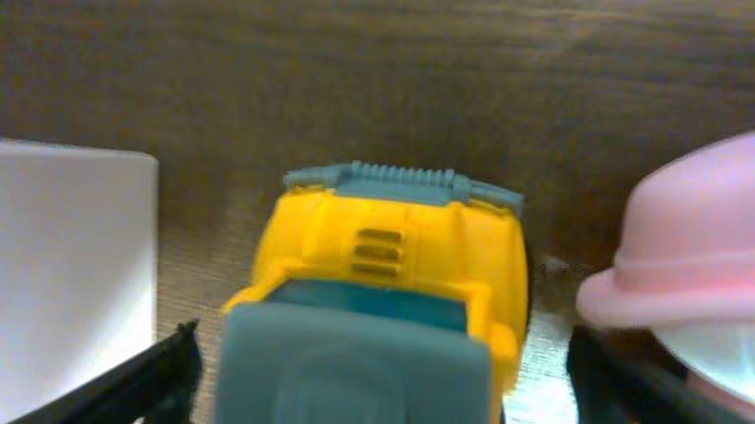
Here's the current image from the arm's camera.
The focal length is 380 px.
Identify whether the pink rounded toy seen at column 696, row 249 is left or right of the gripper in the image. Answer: right
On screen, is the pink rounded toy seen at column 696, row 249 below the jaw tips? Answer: no
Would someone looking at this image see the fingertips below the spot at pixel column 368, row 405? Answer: no
